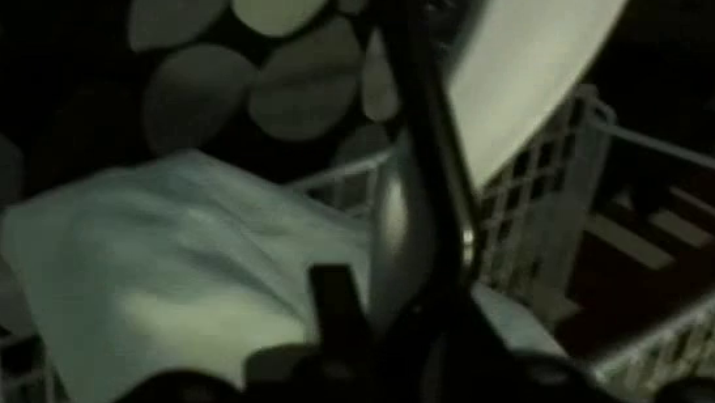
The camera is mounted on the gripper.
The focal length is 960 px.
- depth check: the spot at pixel [336, 140] beyond the spot at pixel [188, 123]?
- yep
- Quick one: depth of the spot at pixel [222, 62] (centimeters)? Use a full sentence.
- Seen from the camera, the spot at pixel [222, 62] lies at a depth of 62.5 cm.
- What is the depth value of the spot at pixel [339, 77] (centimeters)? Use a full sentence.
- In this image, the depth of the spot at pixel [339, 77] is roughly 70.9 cm.
- Judging from the image, how far is the spot at pixel [339, 77] from the spot at pixel [336, 140] (centimeters)? Use a full sentence.
- The direct distance between the spot at pixel [339, 77] and the spot at pixel [336, 140] works out to 5.5 cm.
- Along the viewing direction, how far away is the spot at pixel [271, 63] (centimeters)? Use a full sentence.
- The spot at pixel [271, 63] appears at a camera distance of 65.6 cm.
- how far away is the spot at pixel [150, 145] from the camera in this shot
(in centimeters) Use a full sentence.
- From where the picture was taken, the spot at pixel [150, 145] is about 61.3 cm away.
- How far into the scene is the spot at pixel [215, 122], counting from the camera (centimeters)? Use a full sentence.
- From the lens, the spot at pixel [215, 122] is about 64.5 cm away.
